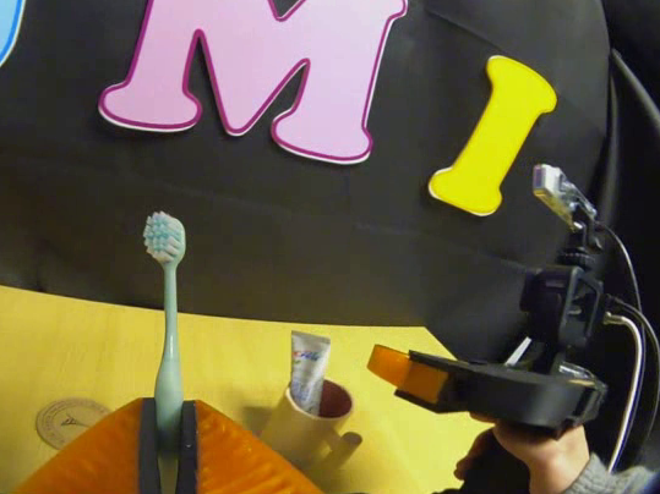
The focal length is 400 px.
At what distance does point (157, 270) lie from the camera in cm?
55.0

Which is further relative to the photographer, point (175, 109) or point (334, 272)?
point (334, 272)

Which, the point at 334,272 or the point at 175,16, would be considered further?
the point at 334,272

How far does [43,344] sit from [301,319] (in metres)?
0.436

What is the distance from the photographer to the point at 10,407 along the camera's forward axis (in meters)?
0.291

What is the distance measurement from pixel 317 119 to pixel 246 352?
39.6 centimetres

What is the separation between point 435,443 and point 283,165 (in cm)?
48.8

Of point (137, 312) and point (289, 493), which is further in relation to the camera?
point (137, 312)

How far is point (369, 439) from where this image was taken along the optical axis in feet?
1.468

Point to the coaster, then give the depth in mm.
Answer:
(71, 421), 325 mm

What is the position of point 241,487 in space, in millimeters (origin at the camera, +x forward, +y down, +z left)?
(83, 71, 15)

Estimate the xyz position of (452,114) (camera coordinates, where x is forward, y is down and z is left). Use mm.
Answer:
(588, -229, -216)

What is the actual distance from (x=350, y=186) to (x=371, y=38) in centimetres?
24.1

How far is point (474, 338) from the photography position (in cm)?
91.0

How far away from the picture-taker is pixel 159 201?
18.63 inches

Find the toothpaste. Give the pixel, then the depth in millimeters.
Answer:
(306, 369), 374 millimeters

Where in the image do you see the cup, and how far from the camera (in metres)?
[303, 421], 0.354 metres

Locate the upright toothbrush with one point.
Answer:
(167, 323)

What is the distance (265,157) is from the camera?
494 millimetres

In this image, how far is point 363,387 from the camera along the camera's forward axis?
575 millimetres

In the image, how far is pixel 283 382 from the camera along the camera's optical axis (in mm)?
536
